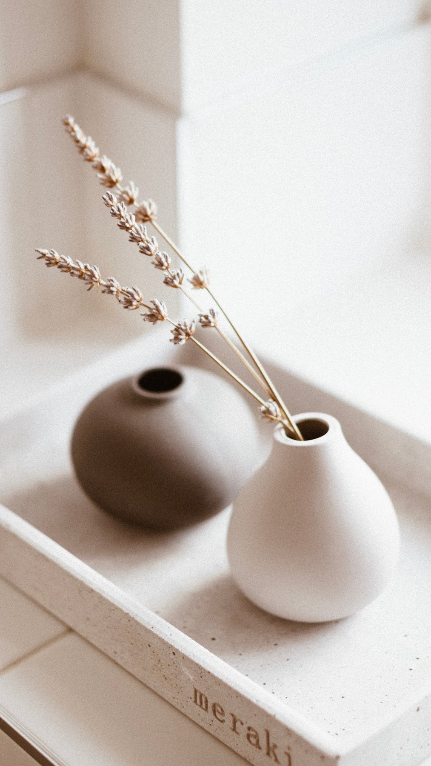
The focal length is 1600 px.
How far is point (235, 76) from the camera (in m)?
0.958
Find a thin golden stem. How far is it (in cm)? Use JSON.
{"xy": [240, 338], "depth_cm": 70.9}
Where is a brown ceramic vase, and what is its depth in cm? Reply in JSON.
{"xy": [166, 447], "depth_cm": 81.0}
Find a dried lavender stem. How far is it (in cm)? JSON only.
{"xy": [129, 195], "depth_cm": 67.7}
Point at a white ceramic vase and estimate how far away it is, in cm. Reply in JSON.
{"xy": [313, 528], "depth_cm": 73.9}
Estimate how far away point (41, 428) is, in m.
0.906
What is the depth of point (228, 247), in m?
1.012
